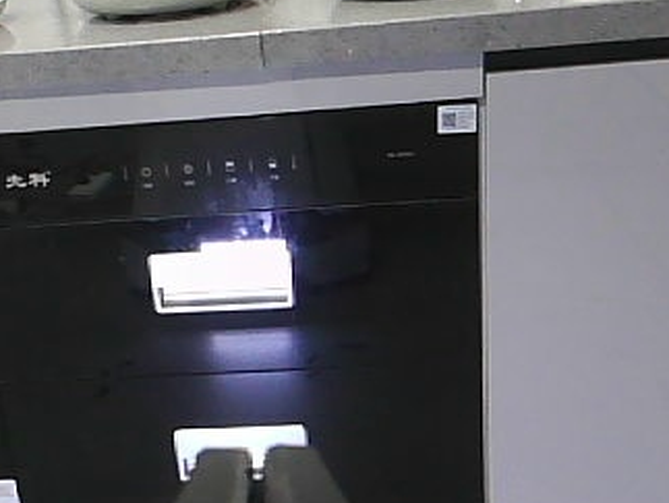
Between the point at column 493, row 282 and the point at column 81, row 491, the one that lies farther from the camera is the point at column 81, row 491.
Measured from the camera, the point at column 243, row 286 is one hundred nineteen centimetres away.
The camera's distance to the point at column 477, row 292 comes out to one hundred fifteen centimetres.
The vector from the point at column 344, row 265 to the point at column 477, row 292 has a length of fifteen centimetres.
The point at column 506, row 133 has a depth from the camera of one hundred nine centimetres.
